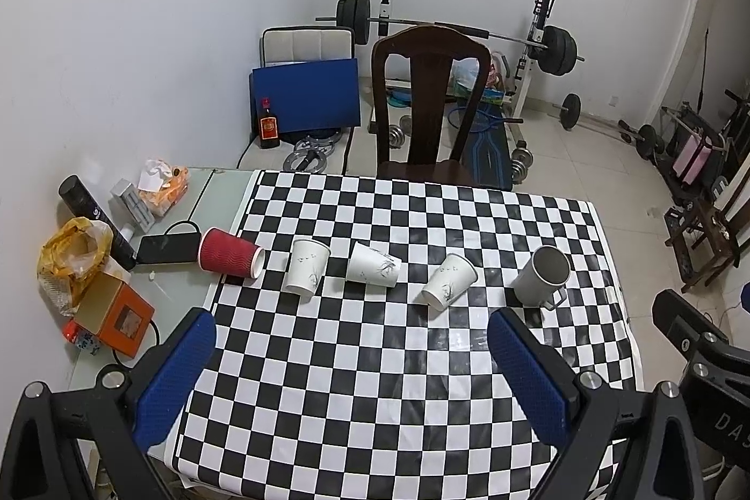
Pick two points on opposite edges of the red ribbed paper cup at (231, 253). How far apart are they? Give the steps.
Real size ≈ 7.4 cm
Opposite edges: (227, 274), (236, 236)
Apparent size = √((236 − 227)² + (274 − 236)²) = 39 px
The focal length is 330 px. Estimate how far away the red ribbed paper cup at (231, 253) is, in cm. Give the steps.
Depth = focal length × real size ÷ apparent size = 330 × 7.4 ÷ 39 = 62.6 cm
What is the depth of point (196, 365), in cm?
9.4
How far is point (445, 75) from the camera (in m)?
1.08
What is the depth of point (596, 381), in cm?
6.4
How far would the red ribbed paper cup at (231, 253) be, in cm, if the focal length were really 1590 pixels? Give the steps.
Depth = focal length × real size ÷ apparent size = 1590 × 7.4 ÷ 39 = 301.7 cm
